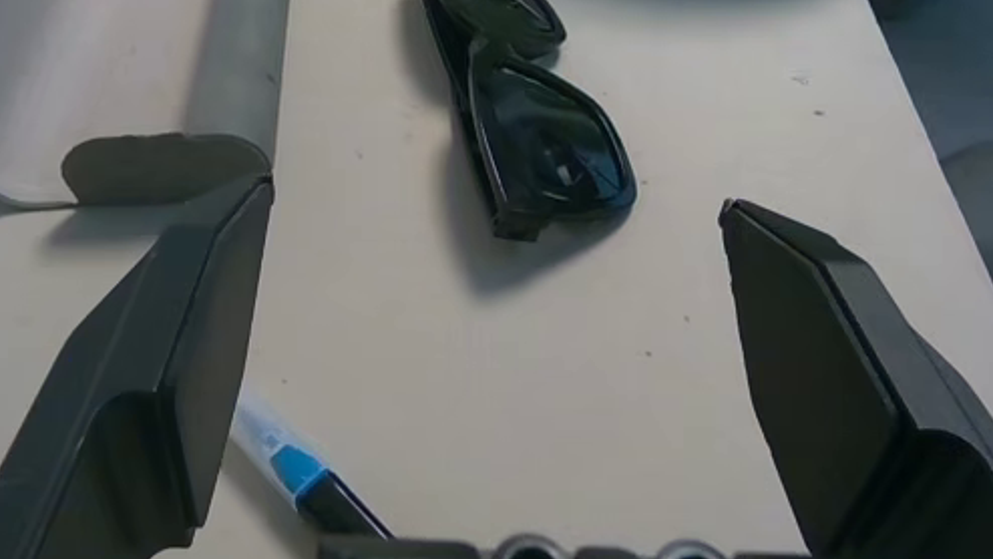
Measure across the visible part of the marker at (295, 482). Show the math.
Physical size ≈ 1.2 cm
Endpoints: (281, 496), (321, 459)
Size in the image = √((321 − 281)² + (496 − 459)²) = 54 px
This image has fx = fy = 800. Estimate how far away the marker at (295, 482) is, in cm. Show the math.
Depth = focal length × physical size ÷ size in the image = 800 × 1.2 ÷ 54 = 17.8 cm
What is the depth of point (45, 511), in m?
0.066
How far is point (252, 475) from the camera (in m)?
0.186
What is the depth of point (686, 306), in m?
0.221
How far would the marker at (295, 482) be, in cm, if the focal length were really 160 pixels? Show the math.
Depth = focal length × physical size ÷ size in the image = 160 × 1.2 ÷ 54 = 3.6 cm
